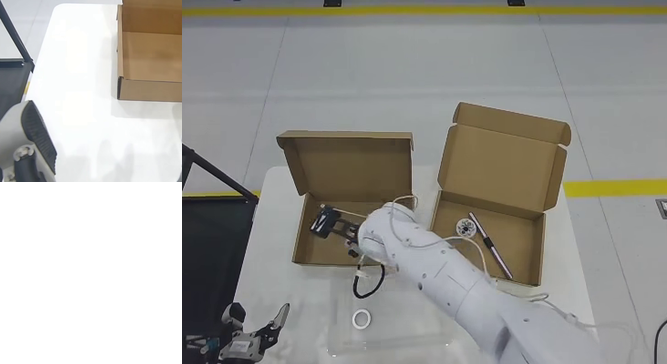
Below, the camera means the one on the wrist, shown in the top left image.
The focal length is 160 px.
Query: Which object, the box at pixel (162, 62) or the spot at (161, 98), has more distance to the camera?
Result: The box at pixel (162, 62) is the farther one.
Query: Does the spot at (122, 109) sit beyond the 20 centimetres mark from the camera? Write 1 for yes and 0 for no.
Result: 1
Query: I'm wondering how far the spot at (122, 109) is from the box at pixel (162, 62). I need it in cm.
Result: They're about 15.2 centimetres apart.
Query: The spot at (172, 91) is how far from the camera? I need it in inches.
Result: The depth is 10.4 inches.
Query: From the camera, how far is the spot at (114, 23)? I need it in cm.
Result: Its depth is about 43.9 centimetres.
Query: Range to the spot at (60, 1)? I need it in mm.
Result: About 1710 millimetres from the camera.
